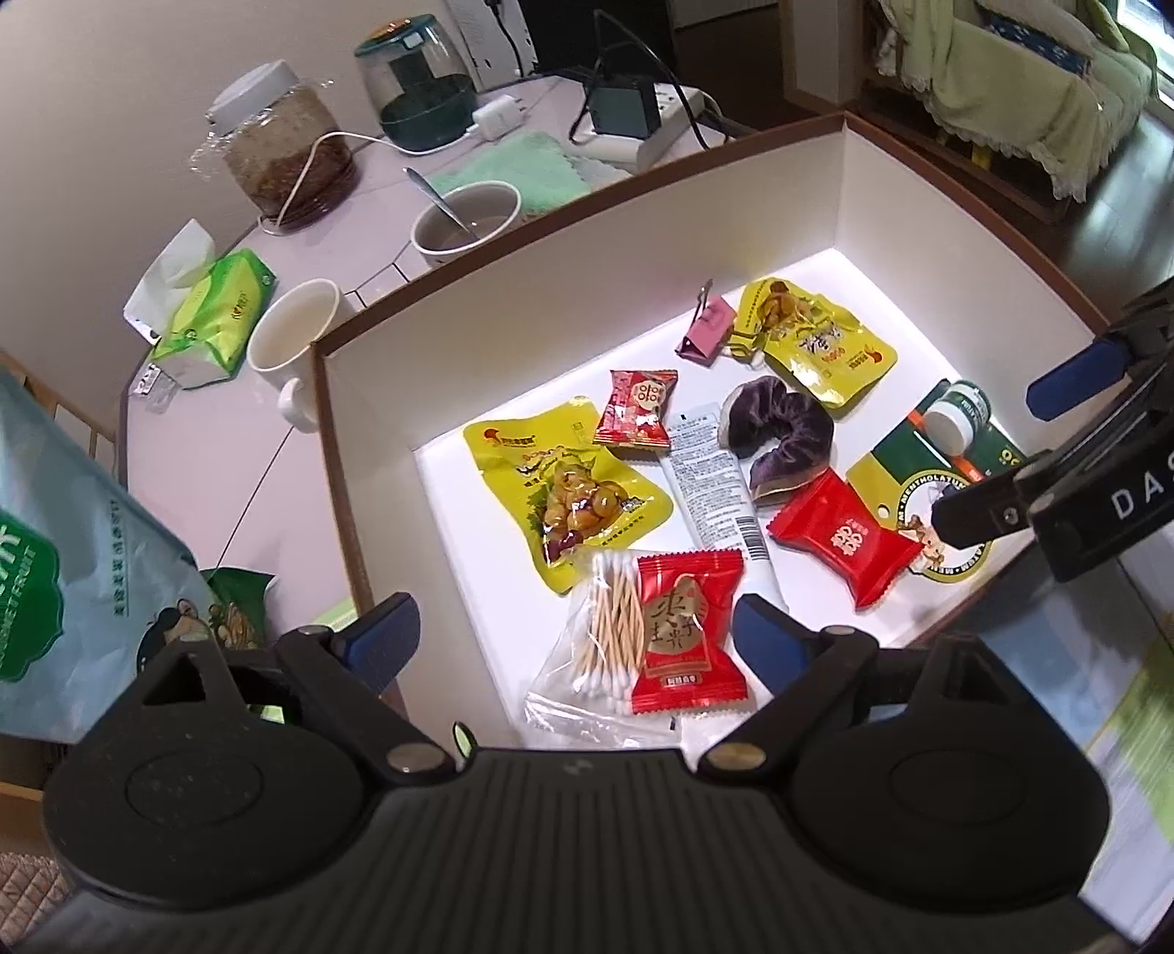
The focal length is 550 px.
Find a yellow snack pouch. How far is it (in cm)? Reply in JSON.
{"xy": [565, 492], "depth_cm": 29.0}
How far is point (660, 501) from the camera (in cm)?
28.7
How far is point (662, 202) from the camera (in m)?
0.268
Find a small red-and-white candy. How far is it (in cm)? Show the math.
Pixel: (637, 407)
Endpoints: (605, 404), (667, 411)
Apparent size = √((667 − 605)² + (411 − 404)²) = 62 px
True size ≈ 3.5 cm
Distance = focal length × true size / apparent size = 550 × 3.5 / 62 = 31.0 cm
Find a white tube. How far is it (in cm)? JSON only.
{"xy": [708, 477], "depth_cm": 27.8}
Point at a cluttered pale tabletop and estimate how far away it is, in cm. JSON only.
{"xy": [220, 470], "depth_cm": 40.6}
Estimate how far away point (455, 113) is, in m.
0.523
